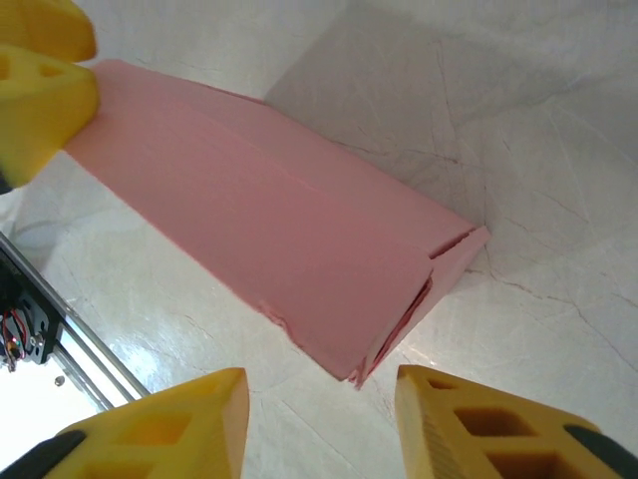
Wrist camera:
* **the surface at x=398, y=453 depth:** 9 inches
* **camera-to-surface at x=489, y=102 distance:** 7 inches
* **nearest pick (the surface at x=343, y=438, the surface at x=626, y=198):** The surface at x=626, y=198
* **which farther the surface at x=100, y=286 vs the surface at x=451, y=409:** The surface at x=100, y=286
